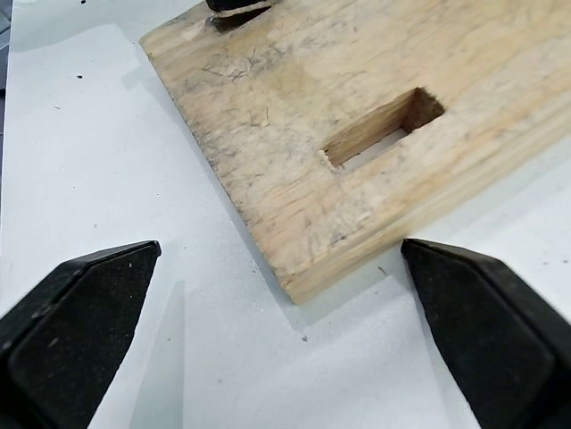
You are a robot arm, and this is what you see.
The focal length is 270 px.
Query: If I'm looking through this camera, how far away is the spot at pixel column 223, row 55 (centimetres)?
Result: Around 11.3 centimetres.
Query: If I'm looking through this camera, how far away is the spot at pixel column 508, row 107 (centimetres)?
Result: Around 7.7 centimetres.
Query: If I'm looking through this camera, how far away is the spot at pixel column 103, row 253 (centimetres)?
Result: Around 7.7 centimetres.
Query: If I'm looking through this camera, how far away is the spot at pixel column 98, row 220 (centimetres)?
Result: Around 12.3 centimetres.
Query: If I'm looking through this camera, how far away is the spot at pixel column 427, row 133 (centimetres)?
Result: Around 7.9 centimetres.
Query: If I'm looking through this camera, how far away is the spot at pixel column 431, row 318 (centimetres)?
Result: Around 8.1 centimetres.
